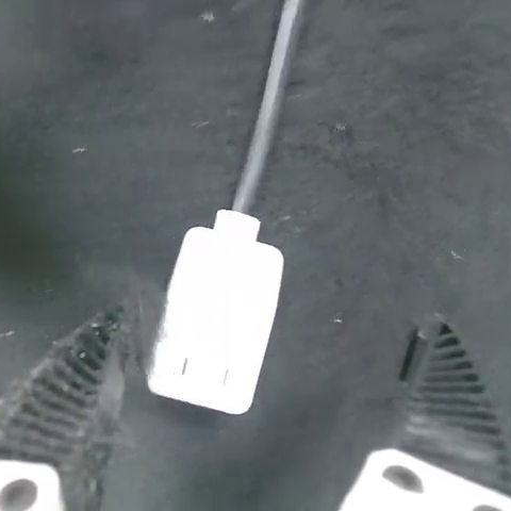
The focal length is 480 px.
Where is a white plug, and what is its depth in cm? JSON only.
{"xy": [226, 282], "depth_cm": 13.6}
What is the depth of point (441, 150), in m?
0.155
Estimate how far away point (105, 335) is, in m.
0.111
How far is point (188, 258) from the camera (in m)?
0.136
